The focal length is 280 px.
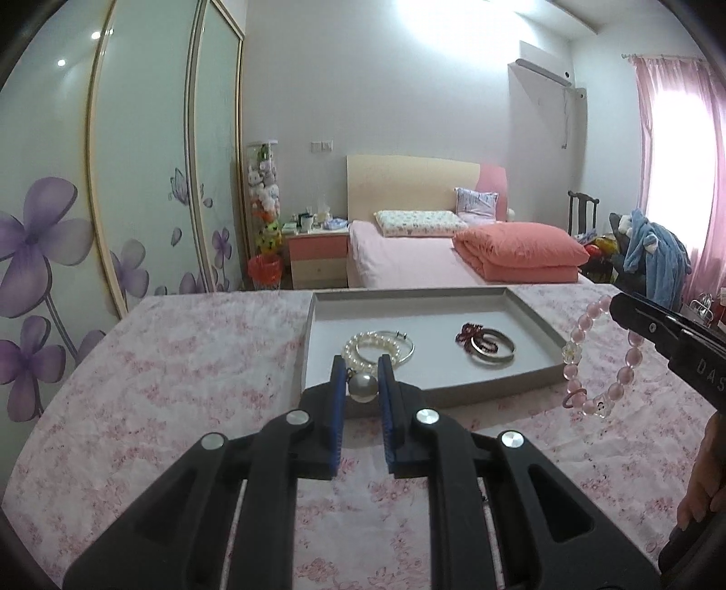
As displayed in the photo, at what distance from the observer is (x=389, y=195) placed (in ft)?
7.18

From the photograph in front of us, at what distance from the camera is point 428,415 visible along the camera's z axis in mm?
77

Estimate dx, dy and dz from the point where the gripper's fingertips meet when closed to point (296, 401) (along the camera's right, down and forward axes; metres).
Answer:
(-0.067, 0.073, 0.135)

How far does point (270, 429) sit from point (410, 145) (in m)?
2.44

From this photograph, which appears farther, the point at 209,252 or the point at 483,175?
the point at 483,175

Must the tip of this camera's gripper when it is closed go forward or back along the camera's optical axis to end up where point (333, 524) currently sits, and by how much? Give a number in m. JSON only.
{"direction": "forward", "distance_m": 0.021}

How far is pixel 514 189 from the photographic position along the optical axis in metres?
2.33

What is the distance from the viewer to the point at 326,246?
6.663ft

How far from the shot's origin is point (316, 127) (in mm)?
1943

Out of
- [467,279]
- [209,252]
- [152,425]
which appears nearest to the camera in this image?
[152,425]

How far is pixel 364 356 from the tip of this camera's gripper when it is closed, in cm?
20.4

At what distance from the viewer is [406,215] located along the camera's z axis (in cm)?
207.5

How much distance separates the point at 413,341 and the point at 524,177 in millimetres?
2781

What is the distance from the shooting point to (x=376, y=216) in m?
2.13

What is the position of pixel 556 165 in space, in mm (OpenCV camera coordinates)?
(2124, -1422, 2235)

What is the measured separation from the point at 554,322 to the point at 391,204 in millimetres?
1999

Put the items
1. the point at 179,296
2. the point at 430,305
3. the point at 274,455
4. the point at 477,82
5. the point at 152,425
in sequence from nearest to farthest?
the point at 274,455
the point at 152,425
the point at 430,305
the point at 179,296
the point at 477,82

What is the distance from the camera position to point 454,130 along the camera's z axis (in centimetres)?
204.6

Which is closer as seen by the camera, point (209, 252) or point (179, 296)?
point (179, 296)

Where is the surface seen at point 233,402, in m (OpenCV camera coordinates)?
(-0.136, 0.112, 0.256)

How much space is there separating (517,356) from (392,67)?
8.099ft

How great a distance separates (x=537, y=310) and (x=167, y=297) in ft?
2.35

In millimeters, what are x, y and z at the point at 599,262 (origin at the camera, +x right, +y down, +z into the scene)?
(2048, -289, 1743)

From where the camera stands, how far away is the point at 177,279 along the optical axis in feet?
3.83

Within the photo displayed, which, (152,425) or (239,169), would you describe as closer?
(152,425)

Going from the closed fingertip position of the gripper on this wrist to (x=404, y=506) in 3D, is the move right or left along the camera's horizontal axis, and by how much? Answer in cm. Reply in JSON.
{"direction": "right", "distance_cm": 3.3}

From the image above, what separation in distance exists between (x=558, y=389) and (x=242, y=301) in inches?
19.73
